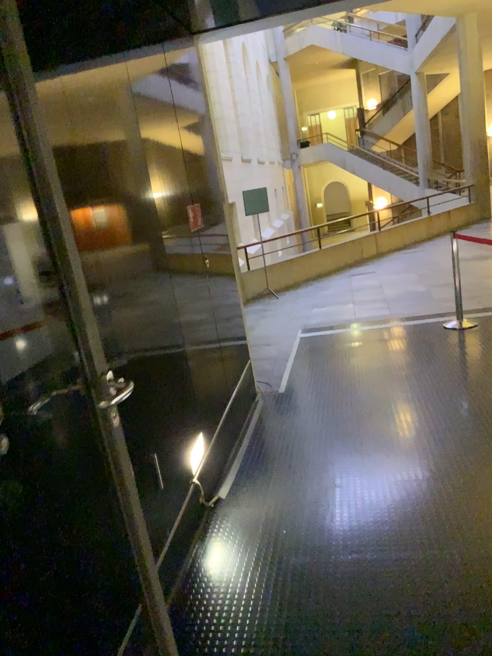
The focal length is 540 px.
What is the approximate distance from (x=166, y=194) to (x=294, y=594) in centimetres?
222

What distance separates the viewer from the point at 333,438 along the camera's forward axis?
3463mm

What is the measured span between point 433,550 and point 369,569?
282 millimetres

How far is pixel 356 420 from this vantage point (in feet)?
12.0

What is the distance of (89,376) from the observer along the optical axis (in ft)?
4.62

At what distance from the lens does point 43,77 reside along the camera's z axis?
69.0 inches

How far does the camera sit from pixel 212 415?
3.29m

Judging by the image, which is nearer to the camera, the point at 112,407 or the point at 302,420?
the point at 112,407

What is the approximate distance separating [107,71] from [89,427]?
148 centimetres

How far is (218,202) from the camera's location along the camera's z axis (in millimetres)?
4215

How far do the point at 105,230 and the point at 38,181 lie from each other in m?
0.84

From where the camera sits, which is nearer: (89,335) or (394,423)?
(89,335)

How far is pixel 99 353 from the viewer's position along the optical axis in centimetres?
142

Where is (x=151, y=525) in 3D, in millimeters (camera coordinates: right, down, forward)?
(-399, 871, 2311)

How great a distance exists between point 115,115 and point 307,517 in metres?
2.04

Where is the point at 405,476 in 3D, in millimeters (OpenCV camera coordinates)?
(842, 820, 2857)

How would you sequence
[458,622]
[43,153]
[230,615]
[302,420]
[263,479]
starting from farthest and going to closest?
[302,420]
[263,479]
[230,615]
[458,622]
[43,153]

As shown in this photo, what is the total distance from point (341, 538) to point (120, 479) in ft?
4.38

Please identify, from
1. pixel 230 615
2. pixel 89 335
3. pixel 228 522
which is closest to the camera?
pixel 89 335

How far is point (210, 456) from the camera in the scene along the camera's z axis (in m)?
3.20

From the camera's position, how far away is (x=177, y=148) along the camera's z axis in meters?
3.31

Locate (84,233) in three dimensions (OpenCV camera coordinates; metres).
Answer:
(-0.60, -0.33, 2.03)
